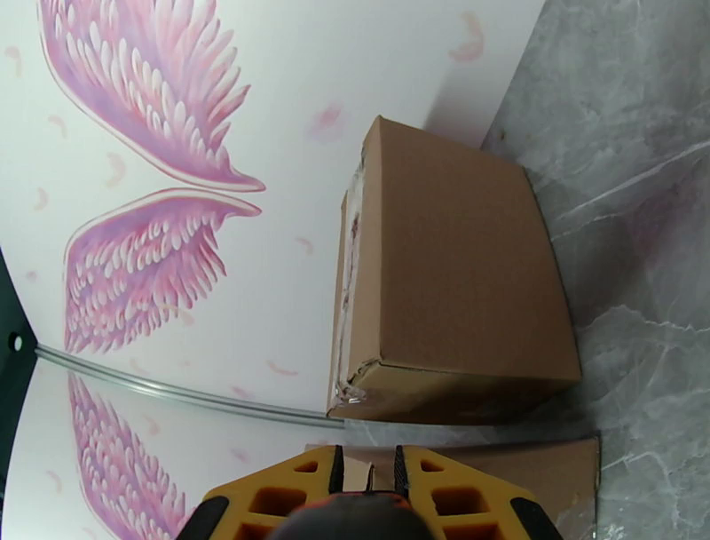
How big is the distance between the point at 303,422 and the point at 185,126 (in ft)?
2.504

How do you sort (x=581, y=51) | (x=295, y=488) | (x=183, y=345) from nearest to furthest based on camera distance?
(x=295, y=488), (x=581, y=51), (x=183, y=345)

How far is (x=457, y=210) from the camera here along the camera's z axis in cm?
27.4

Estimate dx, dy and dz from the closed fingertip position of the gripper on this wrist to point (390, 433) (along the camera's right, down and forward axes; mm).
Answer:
(37, 221, 498)

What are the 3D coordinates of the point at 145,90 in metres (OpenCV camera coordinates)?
(-0.296, -0.245, 0.385)

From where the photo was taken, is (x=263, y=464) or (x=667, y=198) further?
(x=263, y=464)

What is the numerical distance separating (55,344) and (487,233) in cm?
114.1

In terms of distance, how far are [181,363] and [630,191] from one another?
2.944 feet

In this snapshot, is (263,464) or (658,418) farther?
(263,464)

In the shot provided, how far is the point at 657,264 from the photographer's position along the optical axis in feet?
0.601

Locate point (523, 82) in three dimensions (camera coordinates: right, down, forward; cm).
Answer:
(18.6, -22.6, 37.1)

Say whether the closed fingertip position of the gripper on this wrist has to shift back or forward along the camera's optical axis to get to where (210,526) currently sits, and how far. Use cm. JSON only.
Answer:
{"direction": "back", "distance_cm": 4.0}

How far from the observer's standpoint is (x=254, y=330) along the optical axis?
70.7 centimetres

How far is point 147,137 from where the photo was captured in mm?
432

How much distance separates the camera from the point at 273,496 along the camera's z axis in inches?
2.68

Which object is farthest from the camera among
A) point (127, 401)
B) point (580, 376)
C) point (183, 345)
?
point (127, 401)

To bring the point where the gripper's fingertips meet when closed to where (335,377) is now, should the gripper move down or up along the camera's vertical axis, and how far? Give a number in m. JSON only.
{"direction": "down", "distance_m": 0.026}

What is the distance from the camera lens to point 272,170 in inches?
19.10

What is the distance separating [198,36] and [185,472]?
2.926 ft

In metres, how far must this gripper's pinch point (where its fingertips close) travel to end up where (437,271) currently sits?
0.160

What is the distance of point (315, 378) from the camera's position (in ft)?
2.701

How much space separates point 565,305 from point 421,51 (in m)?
0.323

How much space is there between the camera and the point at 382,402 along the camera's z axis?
247 millimetres

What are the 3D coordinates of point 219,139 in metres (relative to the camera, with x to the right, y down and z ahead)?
(-0.196, -0.177, 0.449)

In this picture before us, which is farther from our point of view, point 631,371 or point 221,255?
point 221,255

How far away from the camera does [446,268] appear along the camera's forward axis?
0.239 meters

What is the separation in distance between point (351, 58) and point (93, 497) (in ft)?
3.449
